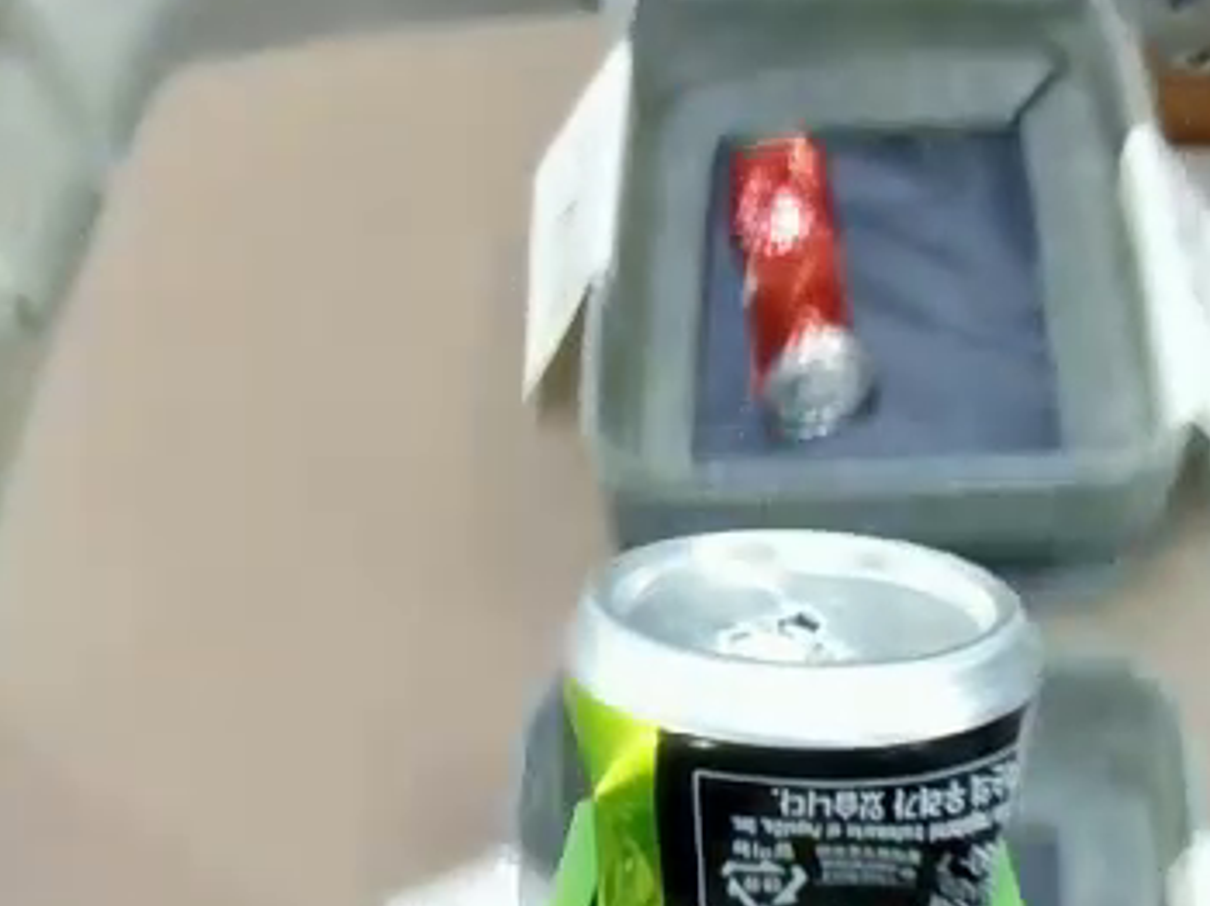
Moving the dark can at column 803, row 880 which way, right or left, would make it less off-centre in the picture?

Left

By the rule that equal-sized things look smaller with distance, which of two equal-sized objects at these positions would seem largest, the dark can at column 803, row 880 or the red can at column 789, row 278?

The dark can

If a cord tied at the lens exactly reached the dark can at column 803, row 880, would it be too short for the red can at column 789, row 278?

Yes

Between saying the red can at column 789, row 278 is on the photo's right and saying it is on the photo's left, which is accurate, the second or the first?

The first

